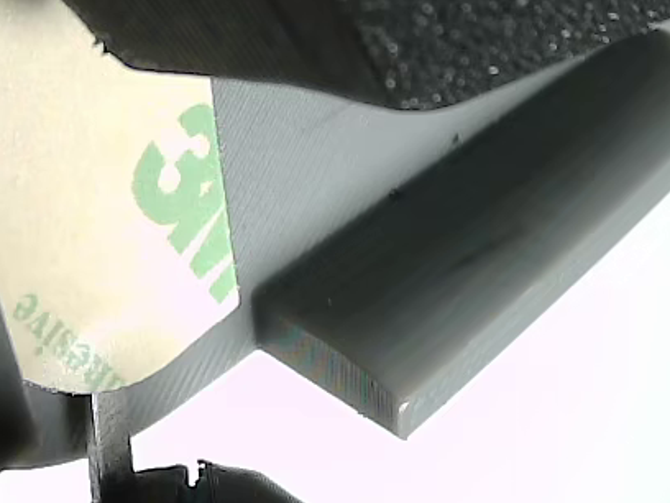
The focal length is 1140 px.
Of the spot at [256, 329] and the spot at [94, 252], the one nearer the lens is the spot at [94, 252].
Of the spot at [468, 291] and the spot at [119, 249], the one nearer the lens is the spot at [119, 249].
The distance from the camera to the spot at [554, 184] is 140 mm.
The spot at [393, 173] is at a depth of 136 mm.
Measured from the camera, the spot at [524, 109] is 152 mm away.
The distance from the spot at [119, 249] to the spot at [524, 109] is 69 mm.
